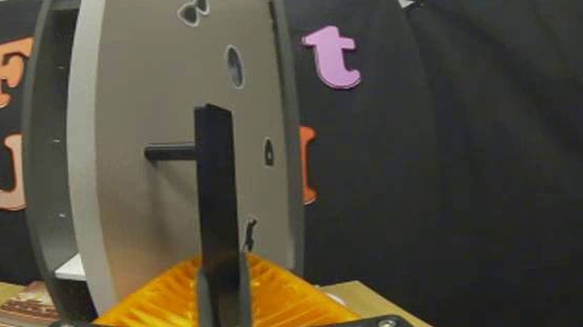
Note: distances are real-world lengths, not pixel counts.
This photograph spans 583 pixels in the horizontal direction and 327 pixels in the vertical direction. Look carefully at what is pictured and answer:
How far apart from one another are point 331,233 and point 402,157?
0.41 metres

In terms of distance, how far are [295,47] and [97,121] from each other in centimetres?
115.0

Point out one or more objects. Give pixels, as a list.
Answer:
- dark door handle [215, 212]

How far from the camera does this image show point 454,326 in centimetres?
105.3

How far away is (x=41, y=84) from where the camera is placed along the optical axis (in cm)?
38.4

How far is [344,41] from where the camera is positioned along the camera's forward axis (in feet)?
3.95

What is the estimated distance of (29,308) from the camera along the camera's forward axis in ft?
1.83

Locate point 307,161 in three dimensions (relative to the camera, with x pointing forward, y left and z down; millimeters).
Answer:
(1114, -53, -5)

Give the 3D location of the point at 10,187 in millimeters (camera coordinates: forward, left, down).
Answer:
(756, 850, 119)

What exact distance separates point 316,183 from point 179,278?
3.296ft

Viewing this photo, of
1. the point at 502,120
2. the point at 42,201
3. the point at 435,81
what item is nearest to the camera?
the point at 42,201

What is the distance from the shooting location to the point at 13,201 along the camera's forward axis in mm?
758

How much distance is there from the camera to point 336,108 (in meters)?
1.16

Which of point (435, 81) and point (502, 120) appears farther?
point (435, 81)

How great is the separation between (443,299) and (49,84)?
1454 millimetres

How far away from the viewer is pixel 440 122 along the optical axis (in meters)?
1.22

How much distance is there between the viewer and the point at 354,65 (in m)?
1.20

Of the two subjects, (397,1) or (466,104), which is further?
(397,1)
